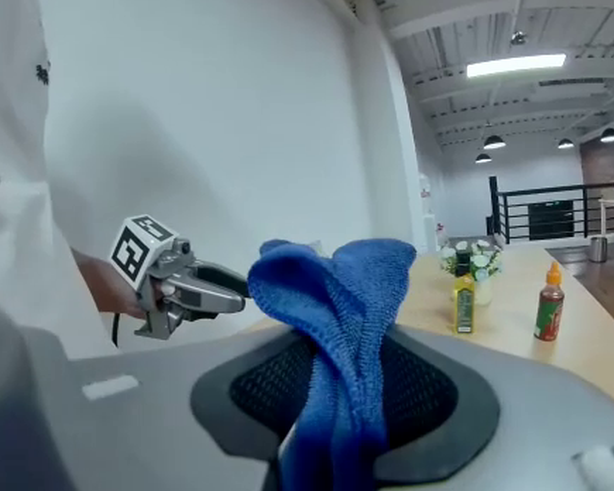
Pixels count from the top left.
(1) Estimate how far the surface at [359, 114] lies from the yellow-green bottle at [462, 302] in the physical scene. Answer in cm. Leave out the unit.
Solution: 141.2
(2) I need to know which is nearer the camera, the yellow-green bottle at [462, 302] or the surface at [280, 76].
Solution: yellow-green bottle at [462, 302]
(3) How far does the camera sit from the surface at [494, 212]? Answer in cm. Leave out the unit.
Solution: 313.8
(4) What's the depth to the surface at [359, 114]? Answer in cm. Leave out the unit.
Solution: 131.4
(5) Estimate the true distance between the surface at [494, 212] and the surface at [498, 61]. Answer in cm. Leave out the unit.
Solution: 300.6
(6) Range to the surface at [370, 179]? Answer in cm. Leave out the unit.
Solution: 141.9
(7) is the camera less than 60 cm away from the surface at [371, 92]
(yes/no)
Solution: no
